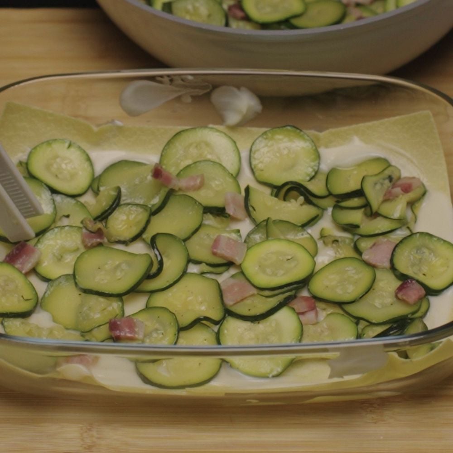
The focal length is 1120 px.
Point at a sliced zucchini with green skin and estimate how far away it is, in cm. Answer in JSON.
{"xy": [183, 365], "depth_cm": 61.3}
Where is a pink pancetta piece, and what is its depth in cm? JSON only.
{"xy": [236, 291], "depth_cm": 67.1}
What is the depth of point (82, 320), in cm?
66.3
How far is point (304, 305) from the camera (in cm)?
66.5
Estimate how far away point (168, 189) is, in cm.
72.9
